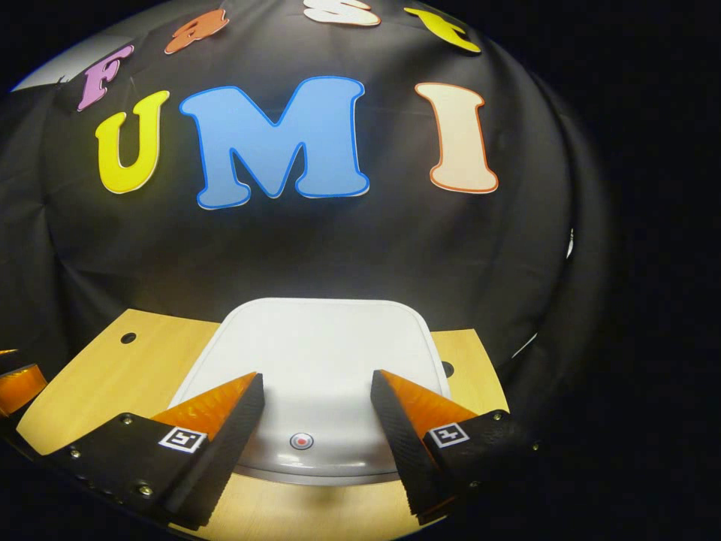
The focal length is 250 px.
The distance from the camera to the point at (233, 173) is 38.0 cm.
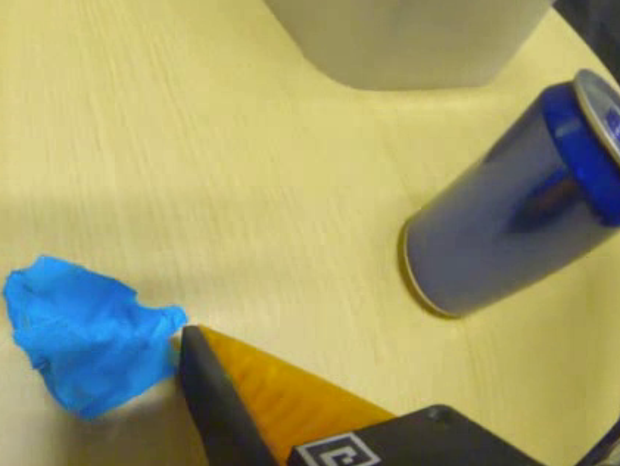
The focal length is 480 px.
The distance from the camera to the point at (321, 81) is 26.5 cm.
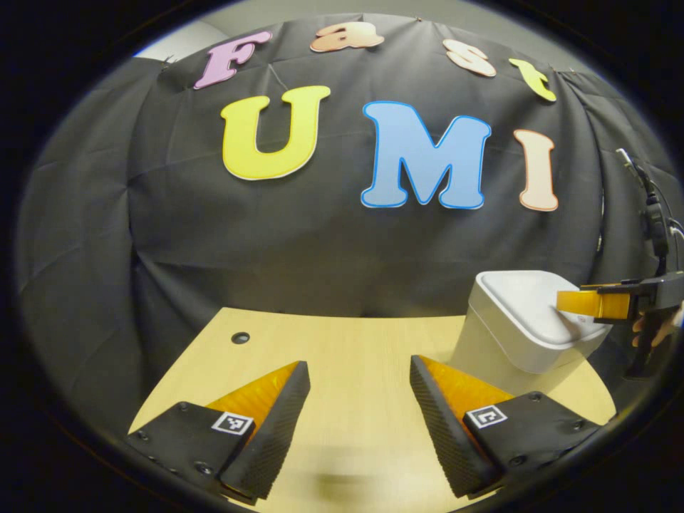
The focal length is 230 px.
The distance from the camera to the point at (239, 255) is 60.6 cm.
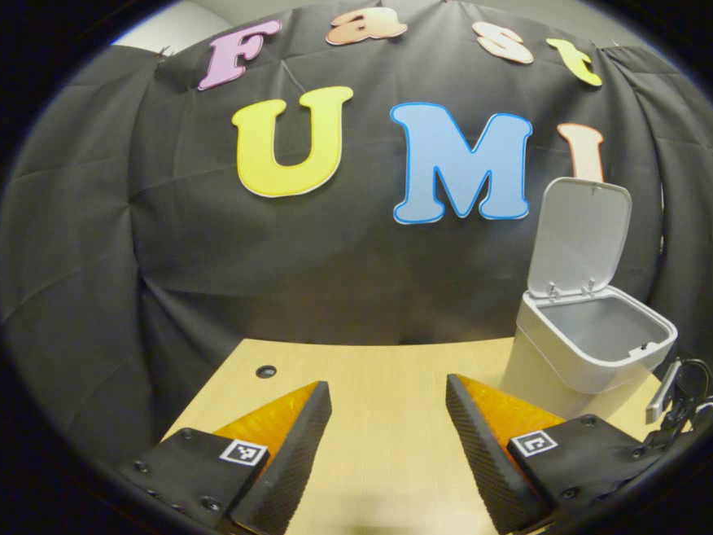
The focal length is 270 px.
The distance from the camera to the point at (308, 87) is 48.2 cm.
